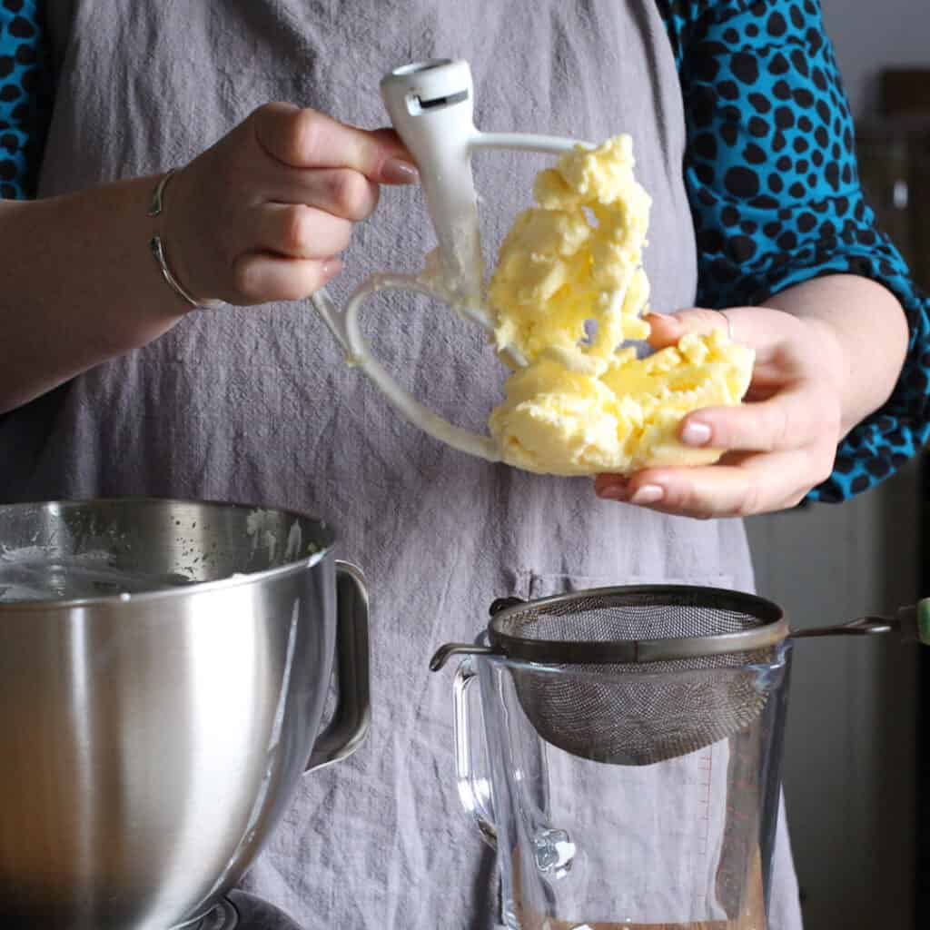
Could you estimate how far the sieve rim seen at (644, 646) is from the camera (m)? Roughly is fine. approx. 0.77 metres
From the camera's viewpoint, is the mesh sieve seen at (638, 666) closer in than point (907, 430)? yes
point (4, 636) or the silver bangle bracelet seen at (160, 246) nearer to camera point (4, 636)
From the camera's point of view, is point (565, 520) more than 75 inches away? no
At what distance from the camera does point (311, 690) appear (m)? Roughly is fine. approx. 0.77 metres
